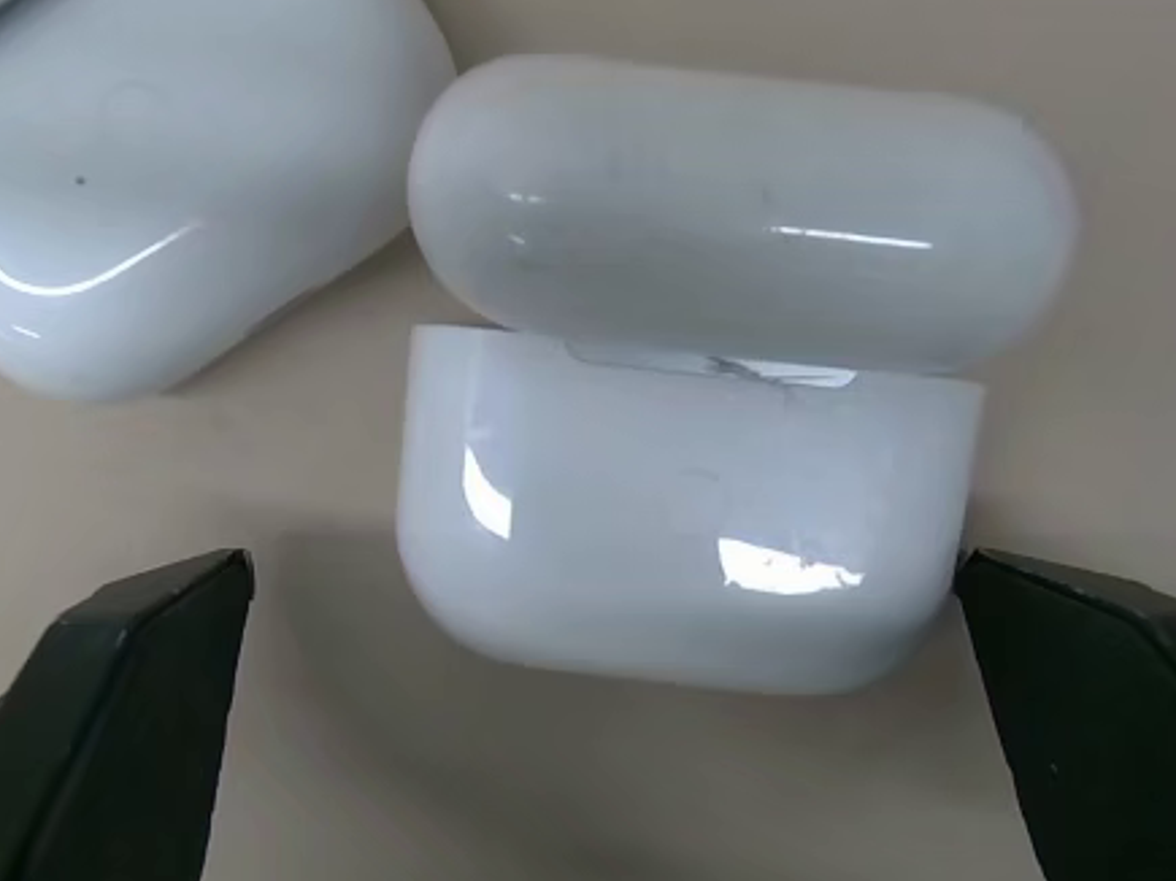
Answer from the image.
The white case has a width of 4.7 cm.
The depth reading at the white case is 8.4 cm.
